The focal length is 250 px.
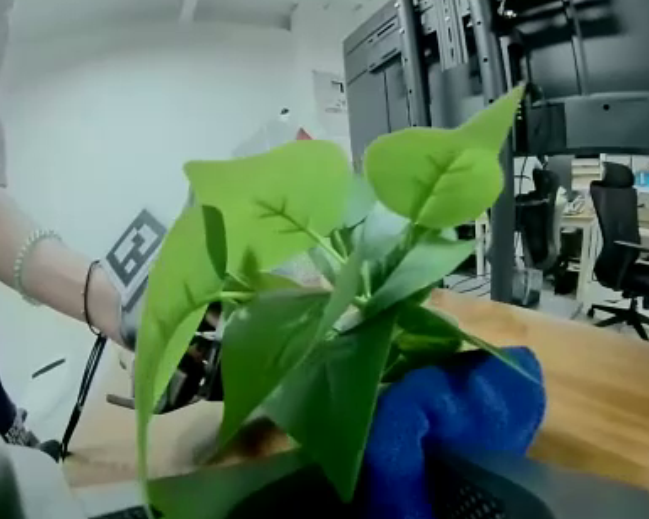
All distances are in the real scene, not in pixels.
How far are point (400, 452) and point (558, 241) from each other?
5.826 feet

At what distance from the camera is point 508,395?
0.258 ft

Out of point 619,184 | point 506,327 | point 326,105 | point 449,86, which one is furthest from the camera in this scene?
point 326,105

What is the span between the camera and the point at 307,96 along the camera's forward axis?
84.06 inches

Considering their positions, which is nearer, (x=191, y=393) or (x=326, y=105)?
(x=191, y=393)

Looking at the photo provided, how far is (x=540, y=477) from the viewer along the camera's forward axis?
35mm

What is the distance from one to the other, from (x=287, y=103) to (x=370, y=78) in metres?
1.401

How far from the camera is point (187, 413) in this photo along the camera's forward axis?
24.5 centimetres

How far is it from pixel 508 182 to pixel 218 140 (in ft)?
6.655

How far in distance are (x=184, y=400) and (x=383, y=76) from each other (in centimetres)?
104.7

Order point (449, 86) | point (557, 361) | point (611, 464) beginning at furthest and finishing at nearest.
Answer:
point (449, 86) → point (557, 361) → point (611, 464)

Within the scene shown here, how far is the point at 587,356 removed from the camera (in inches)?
5.99

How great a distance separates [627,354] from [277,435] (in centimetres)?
35.8

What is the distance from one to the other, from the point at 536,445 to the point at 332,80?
273.9 cm

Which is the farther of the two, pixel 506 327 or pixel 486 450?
pixel 506 327

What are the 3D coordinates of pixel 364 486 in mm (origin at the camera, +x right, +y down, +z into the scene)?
(9, 75, 64)

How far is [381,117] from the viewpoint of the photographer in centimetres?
89.1

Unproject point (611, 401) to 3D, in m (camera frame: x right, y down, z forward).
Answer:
(0.219, 0.104, 0.096)

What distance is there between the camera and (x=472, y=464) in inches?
2.05

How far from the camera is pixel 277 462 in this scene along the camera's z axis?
2.68 inches

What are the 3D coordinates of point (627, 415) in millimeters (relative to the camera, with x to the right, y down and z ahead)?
(218, 107, 77)

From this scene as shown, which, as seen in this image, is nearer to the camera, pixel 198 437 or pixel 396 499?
pixel 396 499

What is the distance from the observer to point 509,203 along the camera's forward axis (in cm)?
41.8
